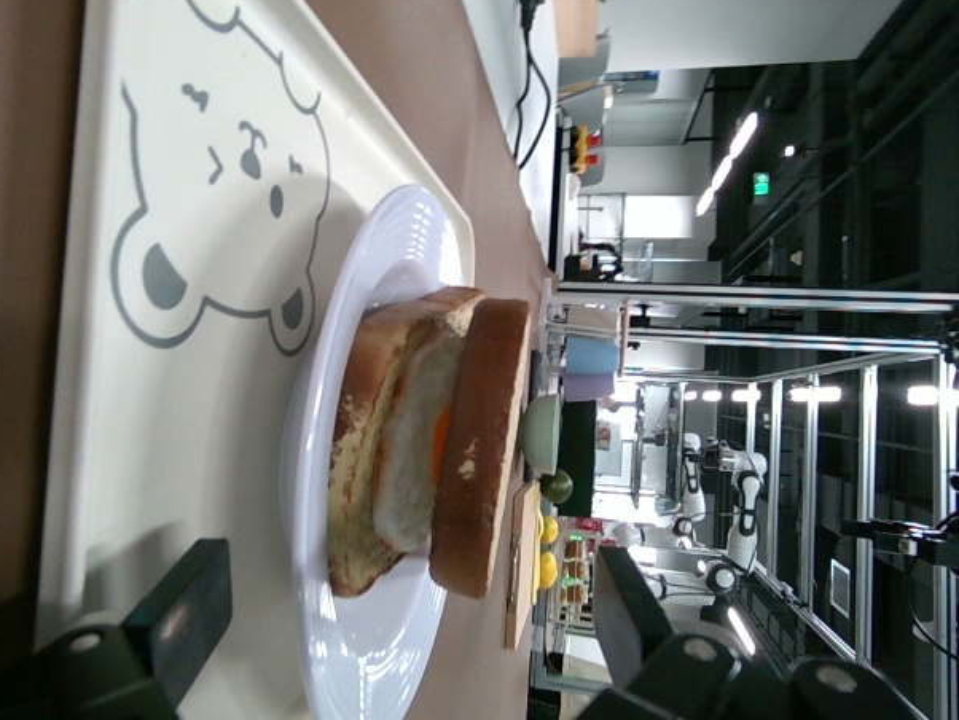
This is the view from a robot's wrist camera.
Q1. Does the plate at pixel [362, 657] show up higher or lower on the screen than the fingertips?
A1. lower

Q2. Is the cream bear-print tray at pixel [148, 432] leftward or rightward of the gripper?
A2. left

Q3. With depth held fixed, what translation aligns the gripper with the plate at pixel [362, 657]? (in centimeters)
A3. 2 to the left, 6 down

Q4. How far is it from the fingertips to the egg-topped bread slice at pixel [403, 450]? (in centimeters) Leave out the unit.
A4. 5

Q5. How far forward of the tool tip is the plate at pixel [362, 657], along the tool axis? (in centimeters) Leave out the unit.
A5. 7

